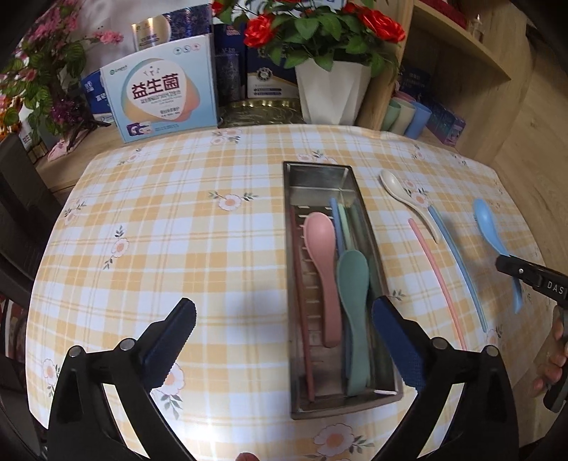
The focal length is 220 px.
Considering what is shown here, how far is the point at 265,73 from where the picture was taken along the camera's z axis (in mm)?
510

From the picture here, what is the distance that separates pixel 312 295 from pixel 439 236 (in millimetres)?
215

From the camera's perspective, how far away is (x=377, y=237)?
0.269m

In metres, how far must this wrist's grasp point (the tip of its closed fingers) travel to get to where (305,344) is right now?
0.092

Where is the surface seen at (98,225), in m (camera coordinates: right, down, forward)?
(-0.288, -0.016, 0.251)

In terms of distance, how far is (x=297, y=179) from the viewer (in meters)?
0.300

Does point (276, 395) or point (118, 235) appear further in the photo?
point (118, 235)

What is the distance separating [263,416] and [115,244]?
275 millimetres

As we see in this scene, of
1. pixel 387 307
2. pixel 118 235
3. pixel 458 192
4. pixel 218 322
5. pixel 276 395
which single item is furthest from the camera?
pixel 458 192

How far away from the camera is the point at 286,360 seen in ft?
0.594

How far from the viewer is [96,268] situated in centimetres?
21.3

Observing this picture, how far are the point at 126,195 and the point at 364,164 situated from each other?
1.358 feet

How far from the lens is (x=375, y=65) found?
0.247 meters

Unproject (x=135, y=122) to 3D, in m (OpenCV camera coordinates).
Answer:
(-0.365, -0.282, 0.398)

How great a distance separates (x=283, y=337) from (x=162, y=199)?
25.2 centimetres

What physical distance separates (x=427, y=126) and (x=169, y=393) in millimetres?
956

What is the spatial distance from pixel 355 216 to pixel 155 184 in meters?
0.303

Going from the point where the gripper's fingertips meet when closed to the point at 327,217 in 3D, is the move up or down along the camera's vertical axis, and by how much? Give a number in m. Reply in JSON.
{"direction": "up", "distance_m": 0.056}

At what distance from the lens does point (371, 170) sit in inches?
13.87

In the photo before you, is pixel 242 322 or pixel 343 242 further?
pixel 343 242

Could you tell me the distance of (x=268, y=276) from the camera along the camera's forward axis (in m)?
0.231

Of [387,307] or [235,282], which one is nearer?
[387,307]

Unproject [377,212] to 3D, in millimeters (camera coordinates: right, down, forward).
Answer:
(137, -33, 295)

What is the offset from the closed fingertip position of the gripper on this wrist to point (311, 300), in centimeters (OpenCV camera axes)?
(2.9, 3.2, 8.6)

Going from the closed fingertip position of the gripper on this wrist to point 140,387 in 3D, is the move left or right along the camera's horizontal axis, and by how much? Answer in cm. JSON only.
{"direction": "left", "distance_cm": 4.3}

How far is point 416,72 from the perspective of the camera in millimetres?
488

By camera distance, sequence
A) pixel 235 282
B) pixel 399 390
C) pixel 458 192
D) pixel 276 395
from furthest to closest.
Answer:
pixel 458 192, pixel 235 282, pixel 276 395, pixel 399 390
